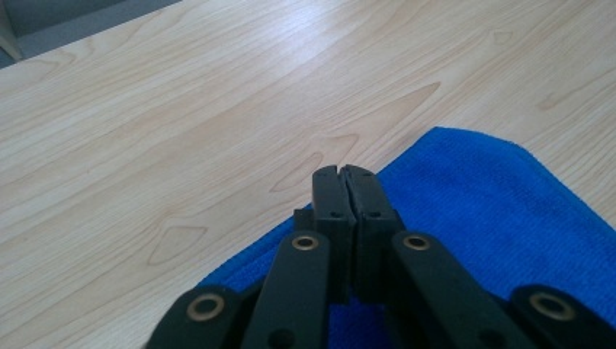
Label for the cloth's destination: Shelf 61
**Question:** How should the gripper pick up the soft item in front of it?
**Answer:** Pinch a fold or edge of the fabric between the fingertips and lift it gently.

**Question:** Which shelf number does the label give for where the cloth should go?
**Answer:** The cloth should go on shelf 61.

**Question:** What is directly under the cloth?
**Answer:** A light wood-grain surface

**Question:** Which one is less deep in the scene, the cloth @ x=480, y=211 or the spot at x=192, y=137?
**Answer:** The cloth @ x=480, y=211.

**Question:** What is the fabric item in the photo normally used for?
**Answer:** Wiping or drying things

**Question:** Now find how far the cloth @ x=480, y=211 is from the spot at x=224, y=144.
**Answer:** 14.3 centimetres.

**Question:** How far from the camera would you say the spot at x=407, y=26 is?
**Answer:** 23.8 centimetres.

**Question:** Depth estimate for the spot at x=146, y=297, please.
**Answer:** 14.3 centimetres.

